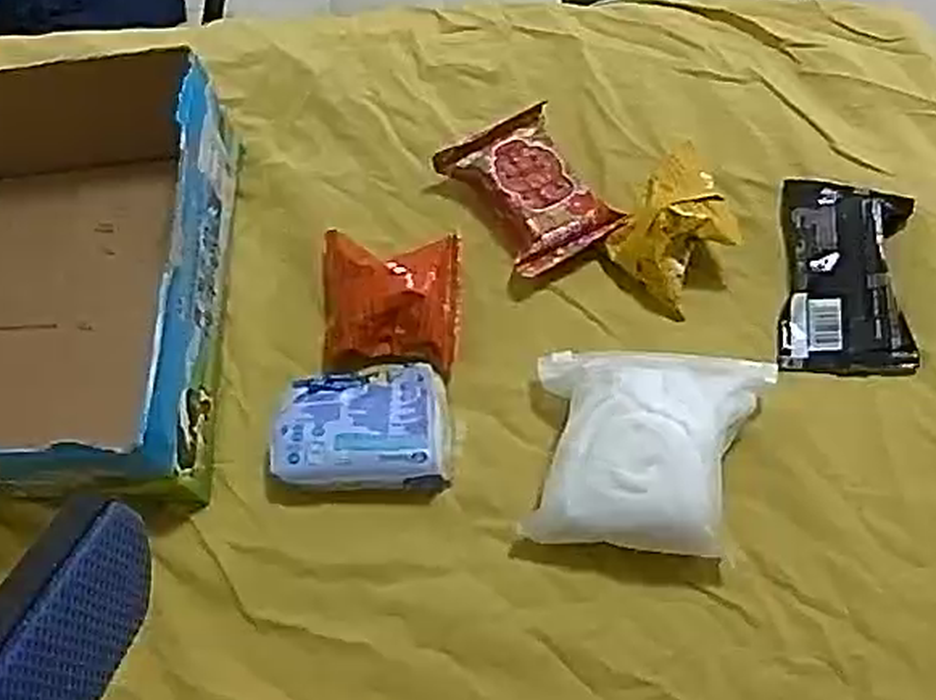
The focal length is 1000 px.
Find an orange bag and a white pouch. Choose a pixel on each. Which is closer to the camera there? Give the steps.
Orange bag: at (393, 296), depth ≈ 57.6 cm
White pouch: at (645, 451), depth ≈ 49.9 cm
Depths: 49.9 < 57.6
Closer to the camera: white pouch
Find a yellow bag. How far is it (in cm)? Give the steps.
Pixel: (677, 227)
Opposite edges: (633, 288), (715, 182)
Size in pixels = √((715 - 633)² + (288 - 182)²) = 134 px
Real size ≈ 8.1 cm
Distance = focal length × real size / size in pixels = 1000 × 8.1 / 134 = 60.4 cm
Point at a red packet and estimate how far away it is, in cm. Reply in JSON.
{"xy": [535, 187], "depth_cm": 62.4}
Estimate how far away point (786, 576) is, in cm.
50.5
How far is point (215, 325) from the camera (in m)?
0.574
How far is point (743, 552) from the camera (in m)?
0.515
